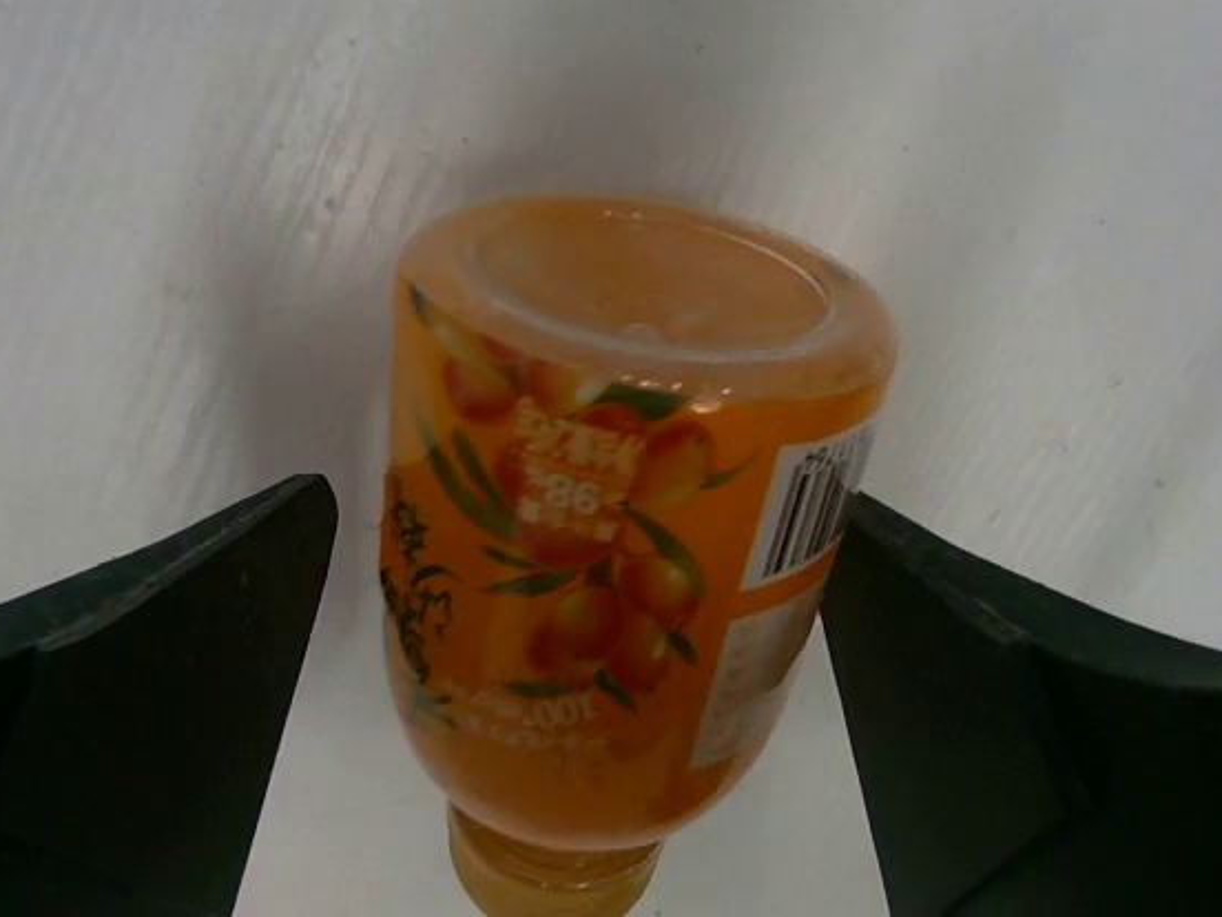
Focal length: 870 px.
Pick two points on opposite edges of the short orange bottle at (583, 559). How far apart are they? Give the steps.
Real size ~ 6.0 cm
Opposite edges: (378, 546), (827, 575)
Size in pixels = sqrt((827 - 378)**2 + (575 - 546)**2) = 450 px
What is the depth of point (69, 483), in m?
0.14
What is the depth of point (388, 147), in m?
0.14
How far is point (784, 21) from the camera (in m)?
0.14
